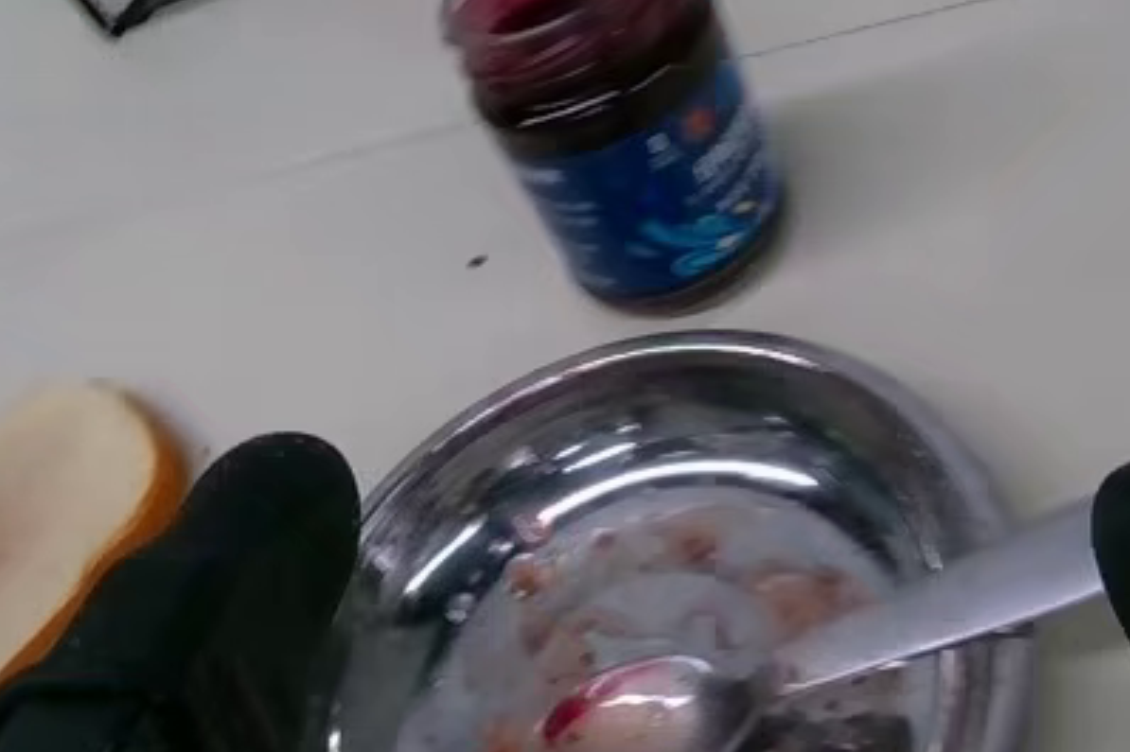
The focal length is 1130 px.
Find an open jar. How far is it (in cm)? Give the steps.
Position in the image: (617, 103)
Edge pixels: (511, 161), (731, 50)
Size in the image = sqrt((731 - 511)^2 + (161 - 50)^2) = 246 px
Real size ≈ 5.3 cm
Distance from the camera = focal length * real size / size in the image = 1130 * 5.3 / 246 = 24.3 cm
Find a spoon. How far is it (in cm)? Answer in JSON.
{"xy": [697, 710], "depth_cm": 20.6}
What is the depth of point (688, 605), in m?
0.22
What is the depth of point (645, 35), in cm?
22.7
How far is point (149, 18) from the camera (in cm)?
54.4
